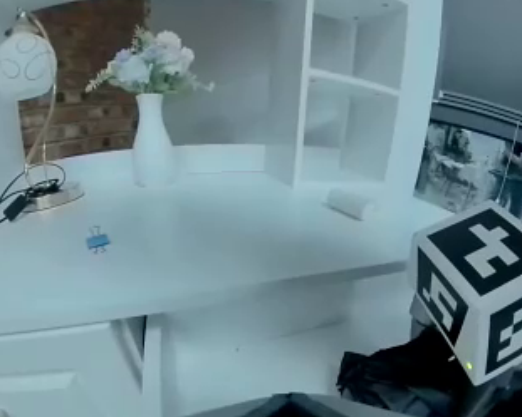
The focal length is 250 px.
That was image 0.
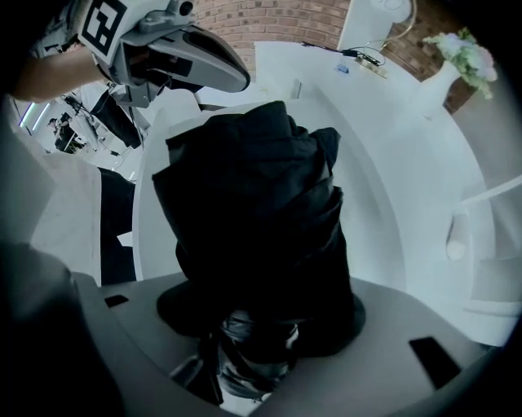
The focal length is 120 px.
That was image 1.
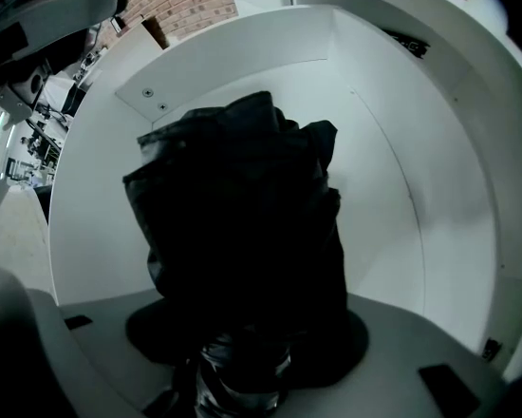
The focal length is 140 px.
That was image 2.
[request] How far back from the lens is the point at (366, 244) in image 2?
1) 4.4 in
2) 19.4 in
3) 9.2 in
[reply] 1) 4.4 in
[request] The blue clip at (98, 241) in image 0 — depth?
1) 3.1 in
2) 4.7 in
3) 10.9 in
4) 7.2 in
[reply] 3) 10.9 in
